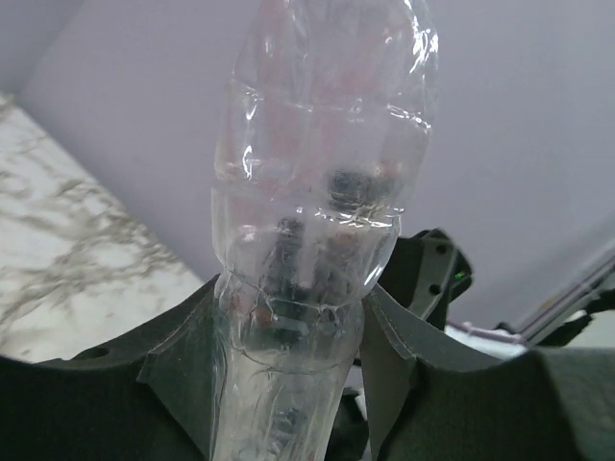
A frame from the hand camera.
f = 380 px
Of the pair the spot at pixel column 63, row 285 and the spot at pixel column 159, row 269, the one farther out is the spot at pixel column 159, row 269.
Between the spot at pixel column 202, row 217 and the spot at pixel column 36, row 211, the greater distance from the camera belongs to the spot at pixel column 202, row 217.
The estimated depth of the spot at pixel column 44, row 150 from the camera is 26.0 inches.
